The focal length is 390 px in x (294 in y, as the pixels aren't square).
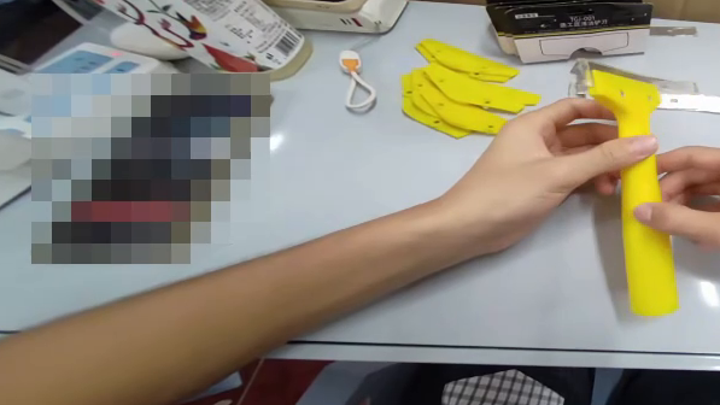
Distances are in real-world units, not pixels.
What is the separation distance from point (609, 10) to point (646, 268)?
0.817ft

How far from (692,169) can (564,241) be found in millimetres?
107

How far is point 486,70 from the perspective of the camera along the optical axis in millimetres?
327

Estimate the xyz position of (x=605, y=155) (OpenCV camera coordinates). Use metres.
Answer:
(0.104, -0.027, 0.175)

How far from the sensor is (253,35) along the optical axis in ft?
1.22

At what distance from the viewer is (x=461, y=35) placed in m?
0.36

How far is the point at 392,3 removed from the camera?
1.246ft

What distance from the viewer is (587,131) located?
0.23m

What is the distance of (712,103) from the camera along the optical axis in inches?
8.60

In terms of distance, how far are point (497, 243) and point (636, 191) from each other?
8.8 centimetres

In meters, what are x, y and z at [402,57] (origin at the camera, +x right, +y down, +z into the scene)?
(0.021, -0.165, 0.373)

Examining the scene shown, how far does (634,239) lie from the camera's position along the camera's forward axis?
188 mm

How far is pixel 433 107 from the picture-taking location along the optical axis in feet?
1.08

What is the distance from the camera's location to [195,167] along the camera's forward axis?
0.41 meters

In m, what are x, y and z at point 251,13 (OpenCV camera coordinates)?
(-0.074, -0.181, 0.362)
